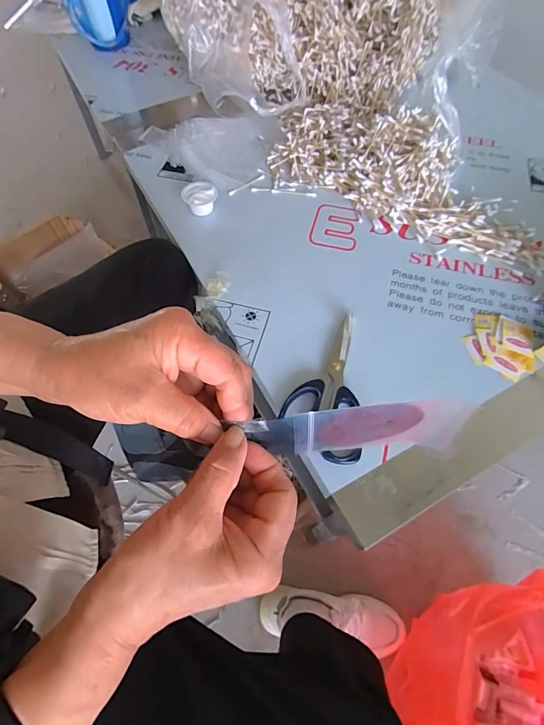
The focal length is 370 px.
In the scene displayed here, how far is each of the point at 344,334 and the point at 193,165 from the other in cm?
41.4

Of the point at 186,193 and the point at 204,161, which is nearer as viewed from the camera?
the point at 186,193

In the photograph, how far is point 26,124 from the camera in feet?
5.061

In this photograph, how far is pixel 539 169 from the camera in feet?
2.077

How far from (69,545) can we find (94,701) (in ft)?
0.505

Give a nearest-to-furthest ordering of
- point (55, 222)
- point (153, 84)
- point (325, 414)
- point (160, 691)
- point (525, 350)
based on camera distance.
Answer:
point (325, 414) → point (160, 691) → point (525, 350) → point (153, 84) → point (55, 222)

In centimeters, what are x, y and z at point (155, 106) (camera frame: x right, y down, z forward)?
(-26.9, -58.0, 81.0)

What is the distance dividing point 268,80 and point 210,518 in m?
0.807

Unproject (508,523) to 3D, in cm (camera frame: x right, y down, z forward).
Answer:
(48.9, 33.6, 81.7)

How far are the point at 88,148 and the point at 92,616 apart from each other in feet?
5.598

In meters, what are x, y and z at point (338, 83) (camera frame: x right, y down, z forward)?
(0.118, -0.513, 0.673)

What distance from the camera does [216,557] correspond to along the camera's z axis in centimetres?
18.4

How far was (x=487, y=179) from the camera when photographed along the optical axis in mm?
633

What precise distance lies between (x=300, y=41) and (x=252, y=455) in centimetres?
77.0

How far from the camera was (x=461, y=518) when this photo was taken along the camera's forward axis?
32.42 inches

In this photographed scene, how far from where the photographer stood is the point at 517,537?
80.6 cm

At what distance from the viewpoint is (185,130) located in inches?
25.45

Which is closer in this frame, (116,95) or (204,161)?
(204,161)

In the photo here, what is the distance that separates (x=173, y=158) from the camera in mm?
637

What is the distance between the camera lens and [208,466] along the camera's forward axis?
0.652ft

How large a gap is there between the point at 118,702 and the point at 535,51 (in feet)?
4.700

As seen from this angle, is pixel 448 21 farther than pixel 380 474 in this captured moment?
Yes

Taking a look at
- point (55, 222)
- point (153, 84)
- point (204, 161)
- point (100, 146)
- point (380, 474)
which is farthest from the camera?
point (100, 146)
